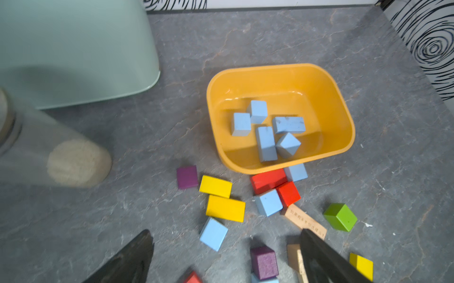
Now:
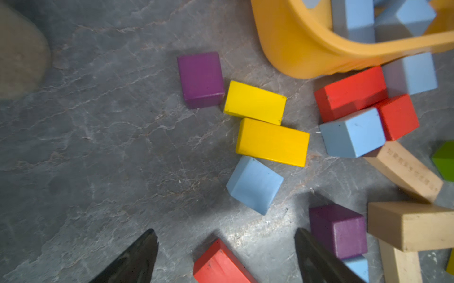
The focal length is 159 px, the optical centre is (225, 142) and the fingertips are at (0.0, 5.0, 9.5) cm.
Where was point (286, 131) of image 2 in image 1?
[232, 201]
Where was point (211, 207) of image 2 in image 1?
[189, 249]
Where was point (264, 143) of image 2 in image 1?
[220, 209]
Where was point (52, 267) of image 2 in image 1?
out of view
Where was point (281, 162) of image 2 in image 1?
[231, 219]
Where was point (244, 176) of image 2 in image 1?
[207, 229]
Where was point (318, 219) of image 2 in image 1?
[253, 256]
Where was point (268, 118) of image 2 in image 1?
[222, 194]
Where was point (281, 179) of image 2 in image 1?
[226, 230]
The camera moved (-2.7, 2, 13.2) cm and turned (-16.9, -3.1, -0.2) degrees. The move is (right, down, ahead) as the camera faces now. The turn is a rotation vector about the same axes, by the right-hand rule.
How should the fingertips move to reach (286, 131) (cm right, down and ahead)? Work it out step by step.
Same point in image 1: (232, 201)
Lens distortion: small
Corrected for the turn = (232, 201) rotated by (16.9, 3.1, 0.2) degrees = (240, 152)
Disparity in x = 240 - 286 = -46 px
Pixels from centre = 240 - 225 = 15 px
Depth = (focal length × move right - pixels from centre × move ahead) / disparity = (159 × (-2.7) - 15 × 13.2) / (-46) = (-429.3 - 198) / (-46) = -627.3 / (-46) = 13.6 cm
Right of the camera = (x - centre x) × depth / focal length = (286 - 225) × 13.6 / 159 = 5.2 cm
Down from the camera = (y - centre y) × depth / focal length = (131 - 142) × 13.6 / 159 = -0.9 cm
From the fingertips = (right, down, depth) - fingertips = (5.2, -0.9, 13.6) - (0.0, 5.0, 9.5) = (5.2, -5.9, 4.1) cm
Between the fingers? no
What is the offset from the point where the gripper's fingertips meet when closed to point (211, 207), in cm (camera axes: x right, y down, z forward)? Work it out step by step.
Same point in image 1: (189, 249)
Lens distortion: small, but non-square pixels can throw off triangulation
Depth ≈ 13.9 cm
Right of the camera ≈ -1.3 cm
Down from the camera ≈ 5.4 cm
From the fingertips = (right, down, depth) - fingertips = (-1.3, 5.4, 13.9) - (0.0, 5.0, 9.5) = (-1.3, 0.4, 4.4) cm
Between the fingers? no
